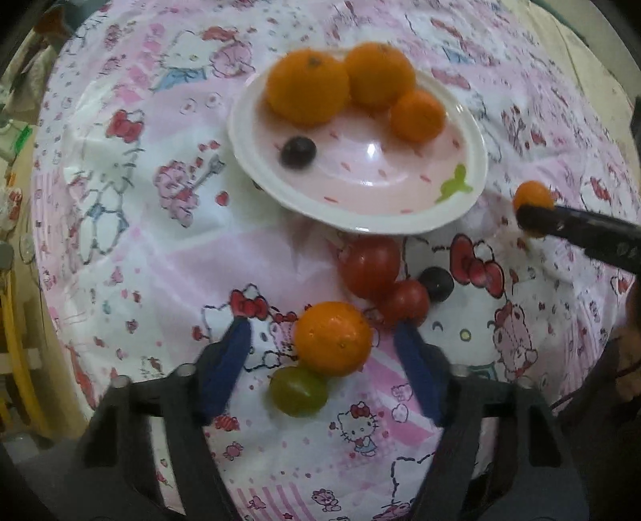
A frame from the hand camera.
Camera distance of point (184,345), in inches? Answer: Somewhere near 4.9 in.
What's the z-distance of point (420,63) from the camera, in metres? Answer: Looks like 0.195 m.
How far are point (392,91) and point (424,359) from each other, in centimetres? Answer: Just about 18.5 cm.
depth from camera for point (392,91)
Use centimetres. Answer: Looks like 15.7 cm.
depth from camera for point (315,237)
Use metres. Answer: About 0.155 m from the camera.
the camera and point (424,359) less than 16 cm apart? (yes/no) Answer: yes
